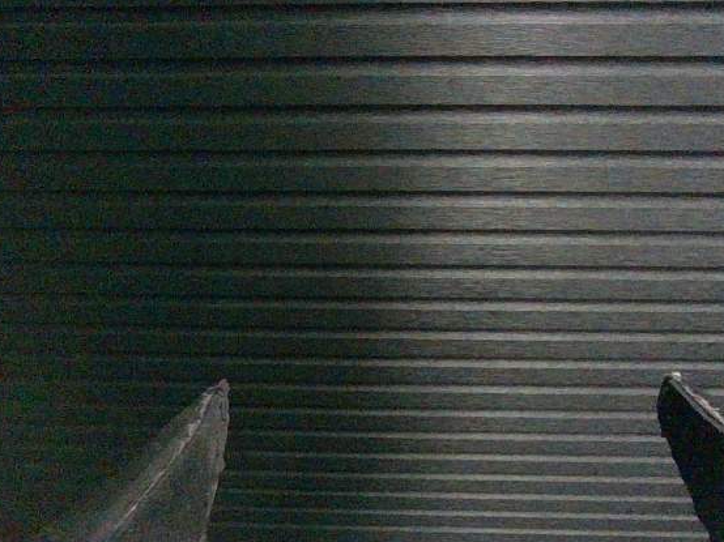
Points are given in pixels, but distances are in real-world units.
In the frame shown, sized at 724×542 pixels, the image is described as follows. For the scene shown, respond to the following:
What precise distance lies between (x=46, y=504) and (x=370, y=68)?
1.319 feet

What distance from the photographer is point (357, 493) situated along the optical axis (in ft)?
1.26

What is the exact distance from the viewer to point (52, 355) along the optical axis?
0.35 meters

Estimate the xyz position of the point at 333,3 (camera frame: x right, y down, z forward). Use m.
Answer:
(-0.012, -0.121, 0.240)

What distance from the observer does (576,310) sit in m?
0.31

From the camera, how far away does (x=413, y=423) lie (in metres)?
0.35

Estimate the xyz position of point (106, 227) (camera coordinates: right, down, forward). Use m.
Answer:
(-0.142, -0.024, 0.301)

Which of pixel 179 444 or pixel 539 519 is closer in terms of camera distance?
pixel 179 444

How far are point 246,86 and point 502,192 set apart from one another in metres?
0.14

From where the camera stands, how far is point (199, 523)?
89 millimetres

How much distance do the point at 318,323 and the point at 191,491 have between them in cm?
23.7

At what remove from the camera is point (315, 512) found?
0.40m

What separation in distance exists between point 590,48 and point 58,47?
9.90 inches

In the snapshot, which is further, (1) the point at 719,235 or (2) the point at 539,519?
(2) the point at 539,519

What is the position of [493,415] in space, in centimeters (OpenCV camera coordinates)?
(8.8, 9.7, 34.4)

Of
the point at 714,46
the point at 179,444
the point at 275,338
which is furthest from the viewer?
the point at 275,338

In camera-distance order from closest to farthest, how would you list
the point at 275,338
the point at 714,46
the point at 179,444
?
the point at 179,444, the point at 714,46, the point at 275,338

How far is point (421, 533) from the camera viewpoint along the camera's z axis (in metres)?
0.40

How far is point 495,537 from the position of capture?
0.41 m

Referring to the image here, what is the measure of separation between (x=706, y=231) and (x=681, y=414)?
9.29 inches

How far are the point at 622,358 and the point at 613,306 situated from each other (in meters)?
0.04

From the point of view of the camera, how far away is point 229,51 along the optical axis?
9.93 inches
